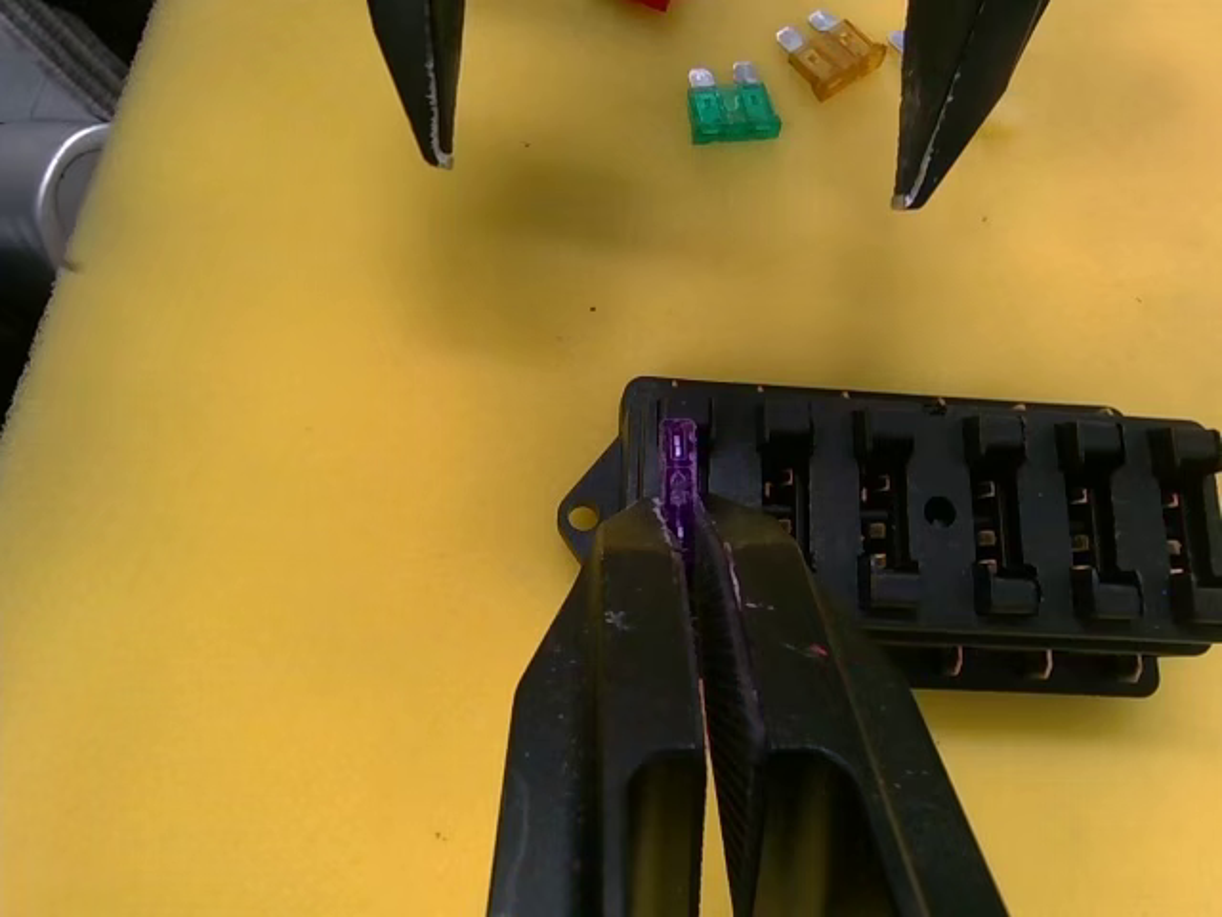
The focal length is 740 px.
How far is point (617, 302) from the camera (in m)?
0.141
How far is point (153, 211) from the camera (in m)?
0.141
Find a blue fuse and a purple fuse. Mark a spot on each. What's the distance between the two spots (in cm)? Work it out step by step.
Blue fuse: pixel (722, 113), depth ≈ 15.1 cm
Purple fuse: pixel (680, 478), depth ≈ 10.7 cm
Offset across the image ≈ 7.4 cm
Depth offset = 15.1 - 10.7 = 4.4 cm
Straight-line distance = √(offset across the image² + depth offset²) = √(7.4² + 4.4²) = 8.6 cm
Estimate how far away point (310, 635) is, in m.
0.123
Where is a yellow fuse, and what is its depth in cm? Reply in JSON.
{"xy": [837, 56], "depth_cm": 15.7}
